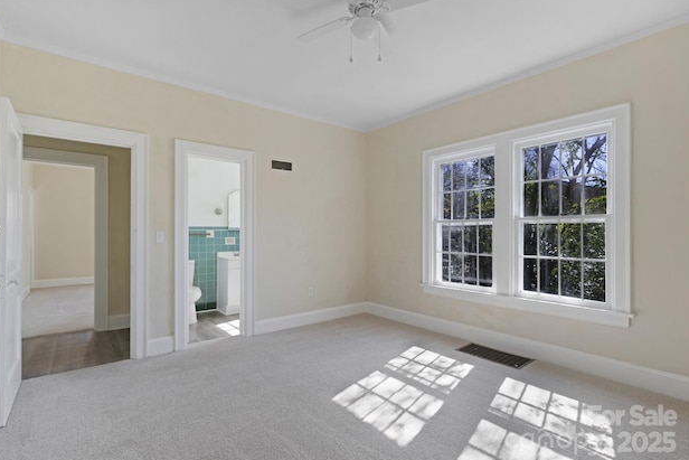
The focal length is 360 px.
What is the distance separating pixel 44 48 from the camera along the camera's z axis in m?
3.05

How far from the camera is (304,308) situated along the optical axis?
479 centimetres

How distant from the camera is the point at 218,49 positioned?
10.2 feet

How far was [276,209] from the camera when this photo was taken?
4525mm

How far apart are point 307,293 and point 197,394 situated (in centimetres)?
220

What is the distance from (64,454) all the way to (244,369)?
1.40 meters

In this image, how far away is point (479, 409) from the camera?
2.51m

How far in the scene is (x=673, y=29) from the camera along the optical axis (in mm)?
2717

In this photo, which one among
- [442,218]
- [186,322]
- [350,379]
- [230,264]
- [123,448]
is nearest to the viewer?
[123,448]

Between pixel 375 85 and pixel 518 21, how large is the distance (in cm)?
153

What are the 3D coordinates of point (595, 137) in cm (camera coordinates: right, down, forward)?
(223, -82, 319)

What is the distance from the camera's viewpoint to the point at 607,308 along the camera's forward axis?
3.06 meters

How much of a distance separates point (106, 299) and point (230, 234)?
2014mm

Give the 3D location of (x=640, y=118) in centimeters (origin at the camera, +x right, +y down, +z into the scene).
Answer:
(238, -90, 288)

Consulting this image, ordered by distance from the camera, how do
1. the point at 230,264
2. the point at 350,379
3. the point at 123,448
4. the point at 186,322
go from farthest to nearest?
1. the point at 230,264
2. the point at 186,322
3. the point at 350,379
4. the point at 123,448

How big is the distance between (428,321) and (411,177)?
74.0 inches

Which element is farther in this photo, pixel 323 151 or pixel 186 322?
pixel 323 151

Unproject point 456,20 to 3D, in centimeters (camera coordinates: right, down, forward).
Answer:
(84, -156, 267)

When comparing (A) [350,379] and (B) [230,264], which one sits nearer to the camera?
(A) [350,379]

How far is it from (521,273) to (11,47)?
197 inches

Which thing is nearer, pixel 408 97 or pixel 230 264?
pixel 408 97

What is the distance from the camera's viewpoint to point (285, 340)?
4070mm

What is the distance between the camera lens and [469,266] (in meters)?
4.19
